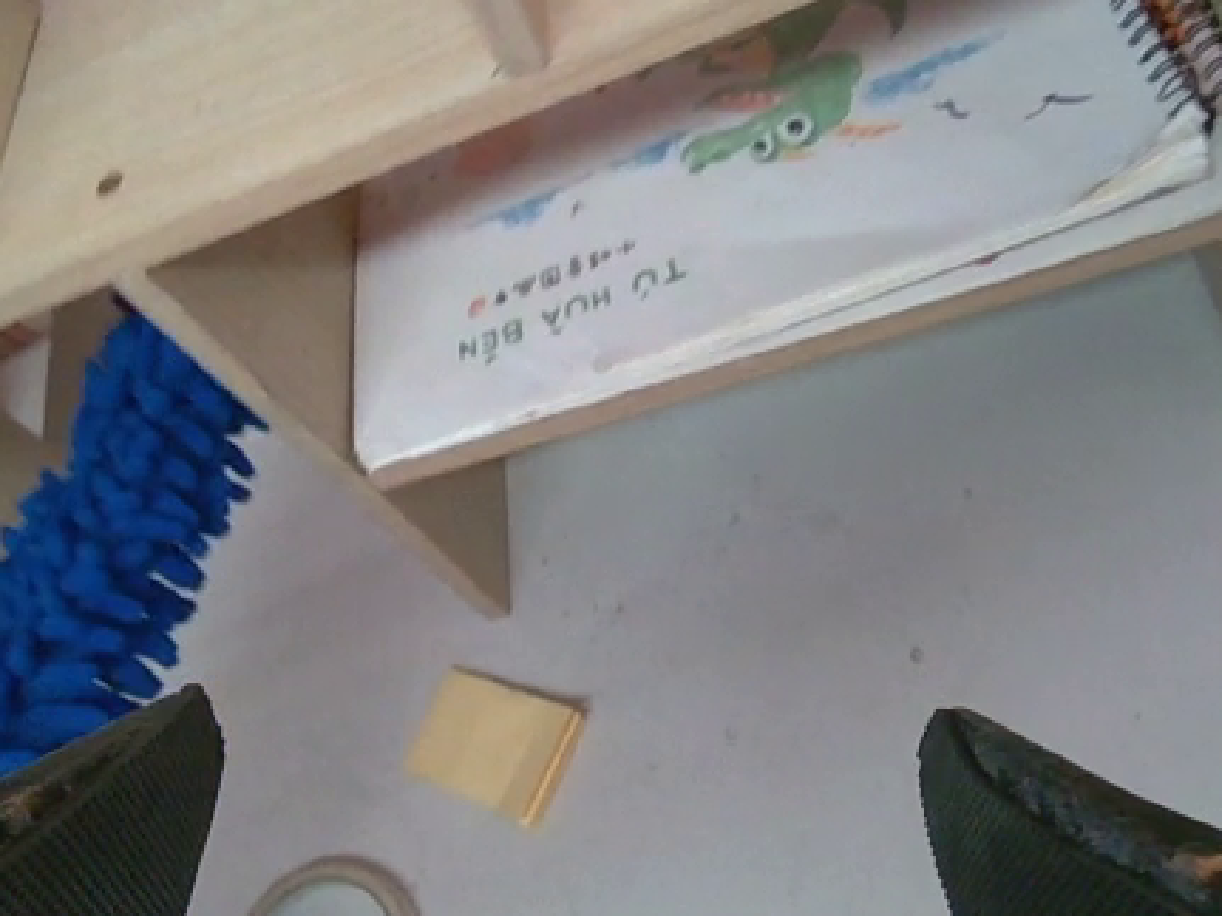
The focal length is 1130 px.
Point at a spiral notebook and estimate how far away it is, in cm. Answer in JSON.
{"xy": [897, 146], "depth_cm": 35.4}
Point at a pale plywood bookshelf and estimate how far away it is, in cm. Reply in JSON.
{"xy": [160, 131], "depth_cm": 32.0}
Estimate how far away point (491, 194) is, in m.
0.421
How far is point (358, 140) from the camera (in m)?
0.281
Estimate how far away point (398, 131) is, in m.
0.278
